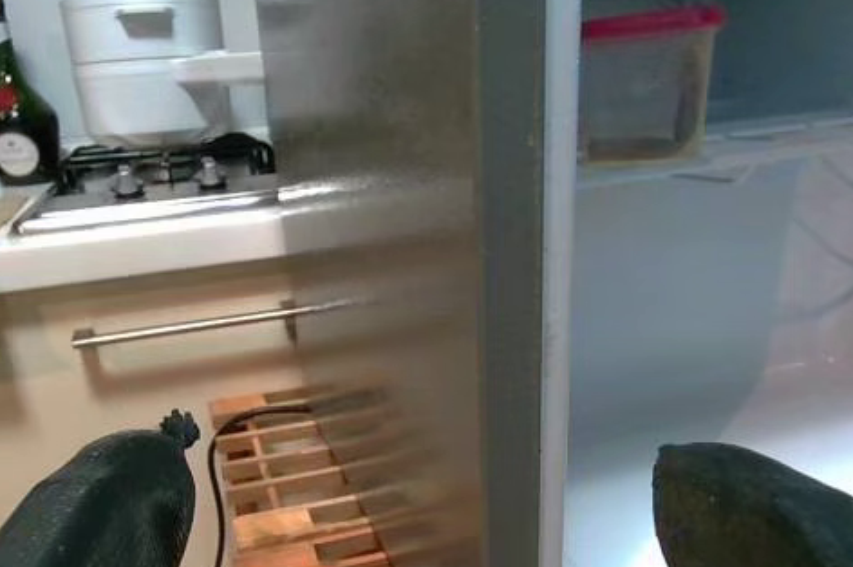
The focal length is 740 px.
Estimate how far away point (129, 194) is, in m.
0.700
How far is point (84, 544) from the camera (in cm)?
6.8
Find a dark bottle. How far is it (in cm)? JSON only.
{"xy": [17, 120], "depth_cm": 94.1}
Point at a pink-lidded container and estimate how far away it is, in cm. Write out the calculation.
Position in the image: (646, 62)
Edges: (653, 13), (653, 159)
Size in the image = 159 - 13 = 146 px
Actual size: about 6.5 cm
Distance = focal length * actual size / size in the image = 740 * 6.5 / 146 = 32.9 cm
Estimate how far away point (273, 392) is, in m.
0.694
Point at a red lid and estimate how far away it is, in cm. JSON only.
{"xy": [691, 17], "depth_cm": 33.0}
